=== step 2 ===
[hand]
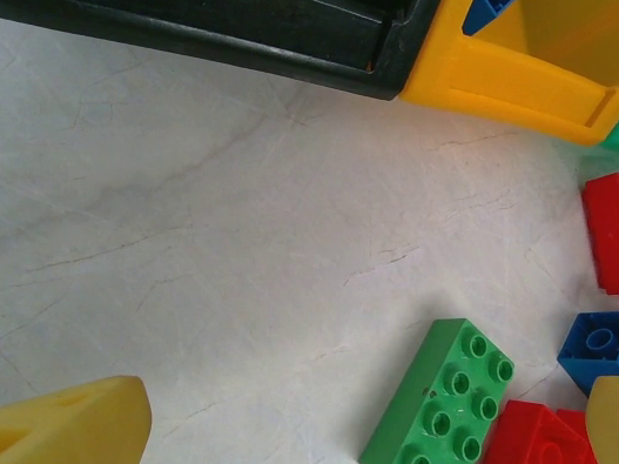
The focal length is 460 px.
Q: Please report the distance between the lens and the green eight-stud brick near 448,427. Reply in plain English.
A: About 15.9 cm.
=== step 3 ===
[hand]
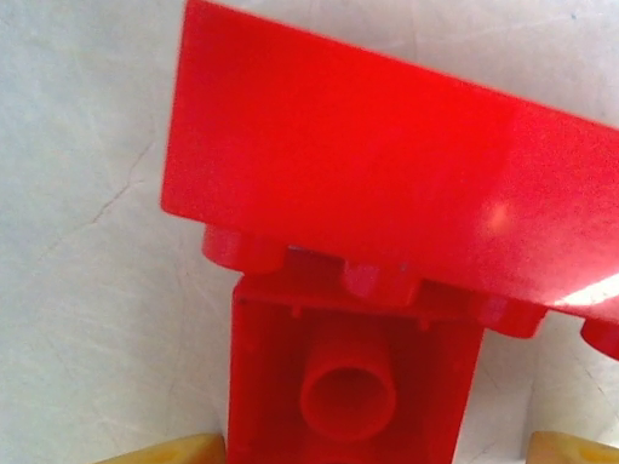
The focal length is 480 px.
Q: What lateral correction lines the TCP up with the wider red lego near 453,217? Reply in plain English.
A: Should be 0.7 cm right.
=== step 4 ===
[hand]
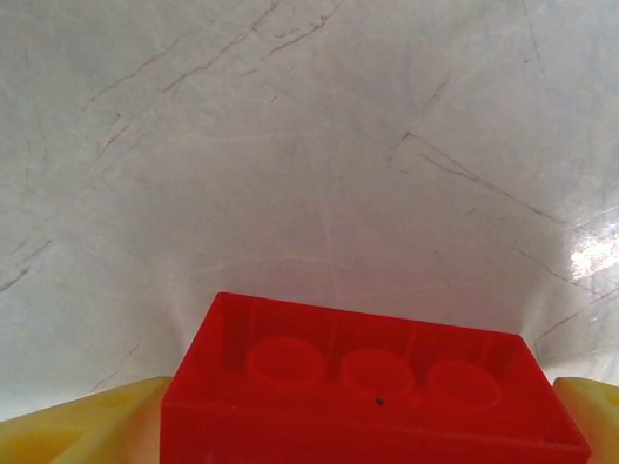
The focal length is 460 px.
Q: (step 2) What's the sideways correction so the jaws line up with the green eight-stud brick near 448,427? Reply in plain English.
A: Approximately 2.8 cm right.
